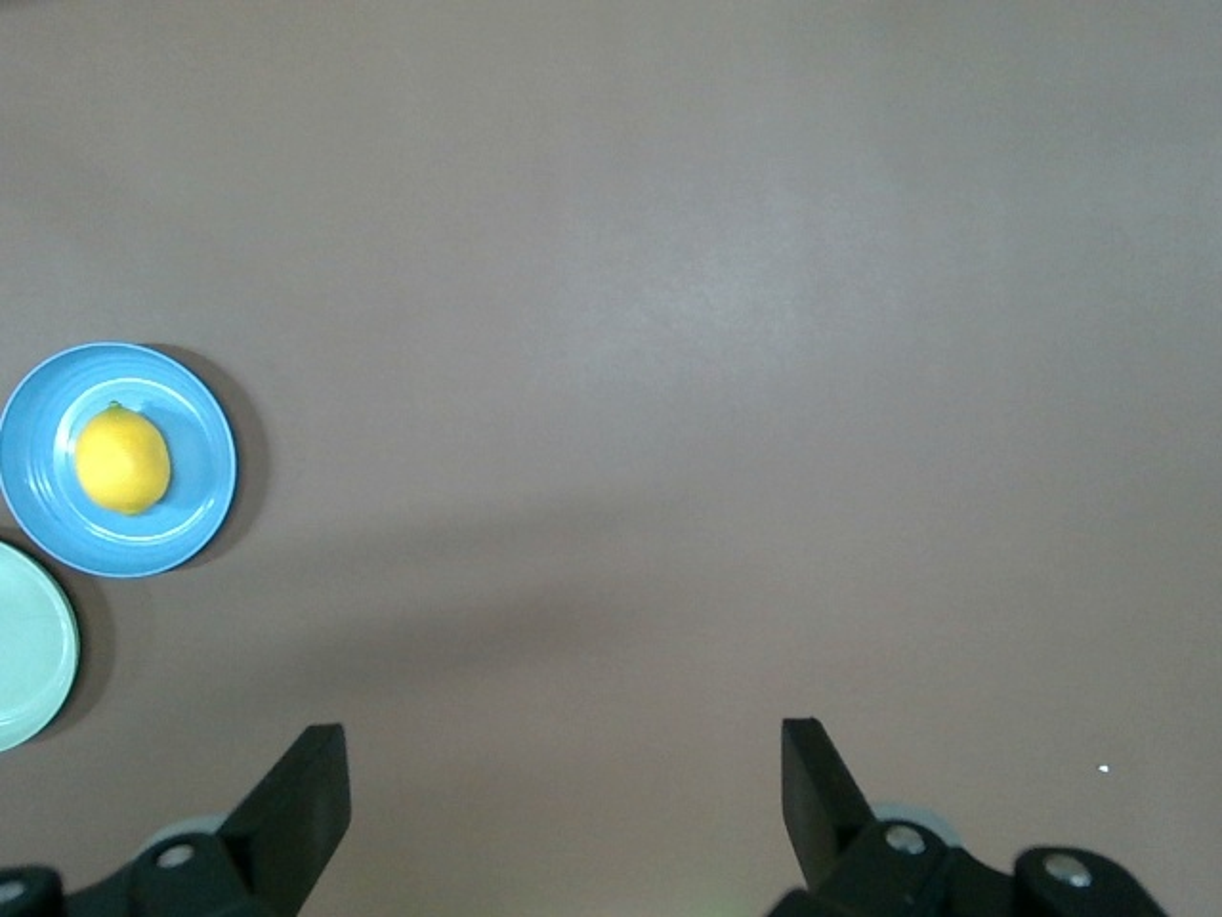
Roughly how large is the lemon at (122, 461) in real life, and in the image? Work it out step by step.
True span ~ 7.7 cm
Edge pixels: (86, 425), (159, 498)
Apparent span = sqrt((159 - 86)**2 + (498 - 425)**2) = 103 px
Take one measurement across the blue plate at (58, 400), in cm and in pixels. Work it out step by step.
True span ~ 19.7 cm
Edge pixels: (118, 342), (118, 575)
Apparent span = 575 - 342 = 233 px
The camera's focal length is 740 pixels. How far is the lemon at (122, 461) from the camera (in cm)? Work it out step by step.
Depth = focal length * true span / apparent span = 740 * 7.7 / 103 = 55.3 cm
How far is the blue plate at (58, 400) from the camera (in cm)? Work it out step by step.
Depth = focal length * true span / apparent span = 740 * 19.7 / 233 = 62.6 cm
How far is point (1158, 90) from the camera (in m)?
0.61
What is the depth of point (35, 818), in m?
0.67
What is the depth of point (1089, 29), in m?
0.60
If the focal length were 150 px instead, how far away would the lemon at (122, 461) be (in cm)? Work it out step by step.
Depth = focal length * true span / apparent span = 150 * 7.7 / 103 = 11.2 cm
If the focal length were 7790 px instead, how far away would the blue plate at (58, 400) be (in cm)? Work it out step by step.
Depth = focal length * true span / apparent span = 7790 * 19.7 / 233 = 658.6 cm
